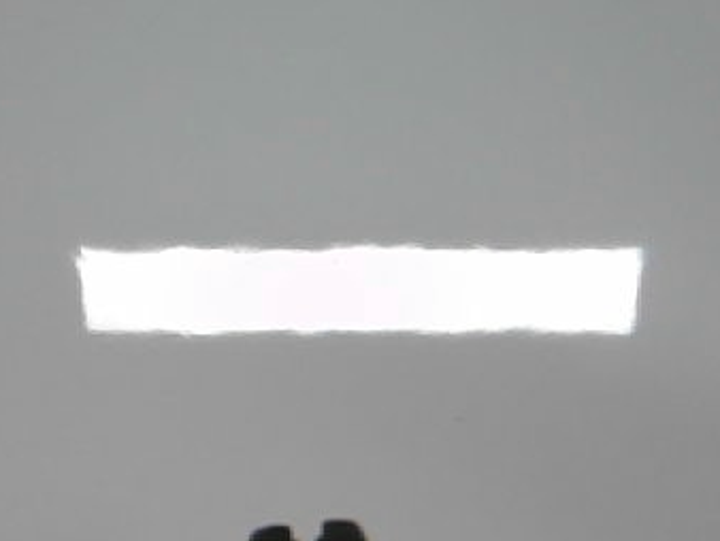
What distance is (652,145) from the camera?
27.3cm

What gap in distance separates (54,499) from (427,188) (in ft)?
0.382

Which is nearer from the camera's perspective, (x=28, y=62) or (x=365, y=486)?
(x=365, y=486)

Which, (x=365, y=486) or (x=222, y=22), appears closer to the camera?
(x=365, y=486)

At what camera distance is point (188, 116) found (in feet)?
0.885

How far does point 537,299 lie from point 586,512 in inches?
2.05

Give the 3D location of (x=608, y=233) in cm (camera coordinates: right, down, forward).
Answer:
(6.1, -0.9, 26.1)

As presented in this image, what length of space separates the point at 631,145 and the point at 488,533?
0.109 metres

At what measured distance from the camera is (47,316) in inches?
9.54

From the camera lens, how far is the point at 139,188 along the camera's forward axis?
25.9 centimetres

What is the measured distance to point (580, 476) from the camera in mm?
231

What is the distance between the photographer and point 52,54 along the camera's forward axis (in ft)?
0.915

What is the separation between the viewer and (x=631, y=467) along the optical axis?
0.766 ft

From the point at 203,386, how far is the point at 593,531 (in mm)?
91

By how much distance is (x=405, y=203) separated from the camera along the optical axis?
10.29 inches

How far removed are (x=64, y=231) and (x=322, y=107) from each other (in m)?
0.073

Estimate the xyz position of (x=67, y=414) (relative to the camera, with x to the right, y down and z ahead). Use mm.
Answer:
(-66, 32, 230)

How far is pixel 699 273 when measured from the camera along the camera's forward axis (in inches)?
10.14

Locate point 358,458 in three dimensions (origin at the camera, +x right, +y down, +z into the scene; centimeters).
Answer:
(0.0, 4.2, 23.0)

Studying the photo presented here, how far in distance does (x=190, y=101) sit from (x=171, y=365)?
0.074 m
